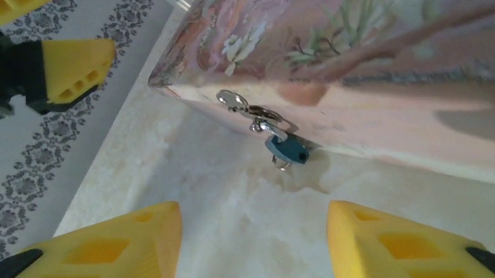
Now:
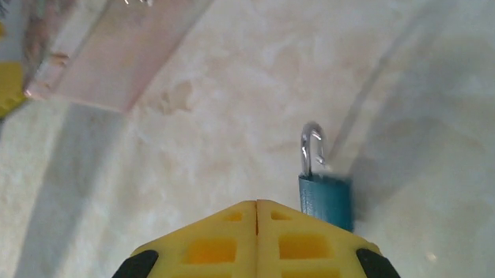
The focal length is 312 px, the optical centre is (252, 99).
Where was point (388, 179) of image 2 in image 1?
out of view
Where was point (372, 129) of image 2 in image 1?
out of view
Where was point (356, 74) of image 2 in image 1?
out of view
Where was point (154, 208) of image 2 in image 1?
out of view
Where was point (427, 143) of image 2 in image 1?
out of view
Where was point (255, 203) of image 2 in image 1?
on the gripper
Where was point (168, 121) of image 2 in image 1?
[290, 200]
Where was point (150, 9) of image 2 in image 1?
hidden
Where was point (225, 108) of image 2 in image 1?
[387, 199]
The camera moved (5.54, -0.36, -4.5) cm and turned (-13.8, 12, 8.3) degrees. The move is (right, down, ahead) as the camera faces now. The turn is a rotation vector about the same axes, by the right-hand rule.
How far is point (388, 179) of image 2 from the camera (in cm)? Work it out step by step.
Same point in image 1: out of view, so can't triangulate
Depth by eye ≈ 14.0 cm
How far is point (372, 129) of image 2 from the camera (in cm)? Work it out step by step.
Same point in image 1: out of view, so can't triangulate
Depth by eye ≈ 15.0 cm
